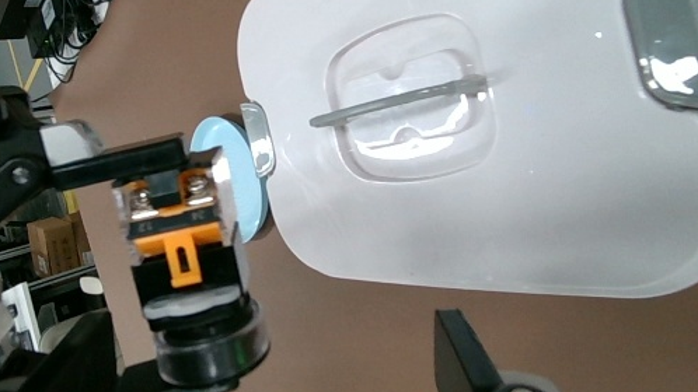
To reach the switch at (188, 254), the hand has to go left.
Only counting the approach direction, the switch at (188, 254) is forward of the fingertip plane by 1.0 cm.
